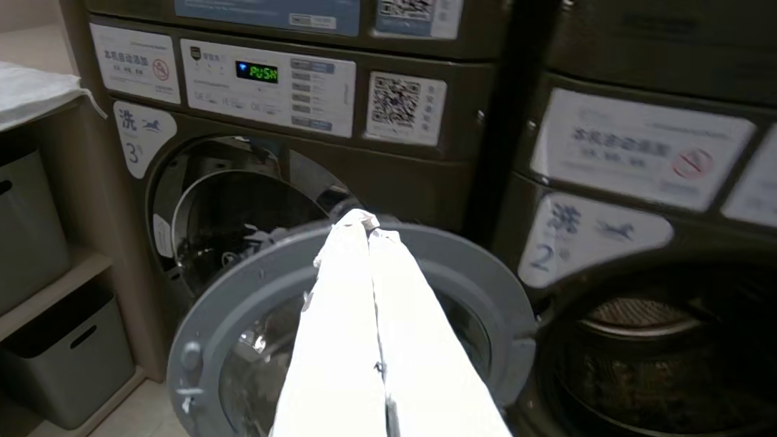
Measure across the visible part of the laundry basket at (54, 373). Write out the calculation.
True size ~ 34.3 cm
Opposite edges: (18, 400), (122, 324)
Size in pixels = sqrt((122 - 18)**2 + (400 - 324)**2) = 129 px
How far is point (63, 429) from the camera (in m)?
1.257
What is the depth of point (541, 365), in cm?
78.2
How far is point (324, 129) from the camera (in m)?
0.653
